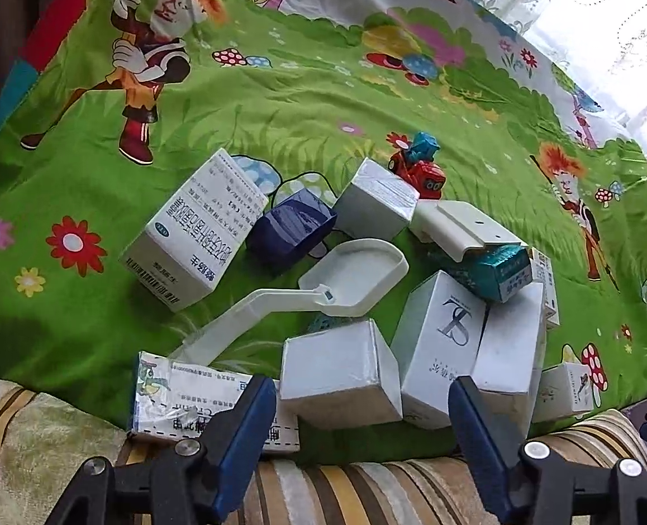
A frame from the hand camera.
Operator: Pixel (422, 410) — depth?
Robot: I'd say 15.9 centimeters.
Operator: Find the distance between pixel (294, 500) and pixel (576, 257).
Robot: It's about 42.5 centimeters.
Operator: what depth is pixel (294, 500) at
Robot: It's roughly 10.7 centimeters from the lens.
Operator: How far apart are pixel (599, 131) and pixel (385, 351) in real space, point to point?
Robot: Roughly 67.9 centimeters in a straight line.
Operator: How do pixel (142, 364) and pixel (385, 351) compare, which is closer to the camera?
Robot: I'd say pixel (142, 364).
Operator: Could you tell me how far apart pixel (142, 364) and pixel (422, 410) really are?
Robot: About 13.4 centimeters.
